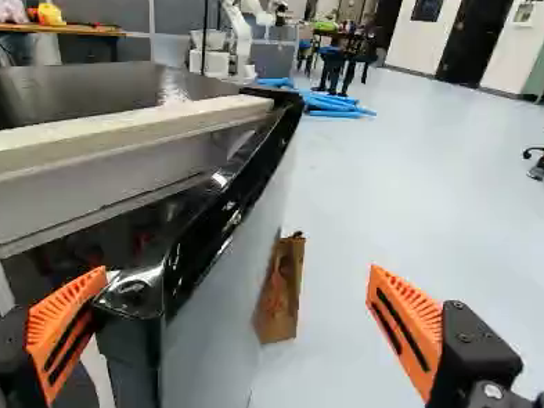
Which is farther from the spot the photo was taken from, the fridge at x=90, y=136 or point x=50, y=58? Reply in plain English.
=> That's point x=50, y=58.
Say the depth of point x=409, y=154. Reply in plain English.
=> It's 2.93 meters away.
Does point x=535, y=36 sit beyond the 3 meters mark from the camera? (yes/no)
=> Yes
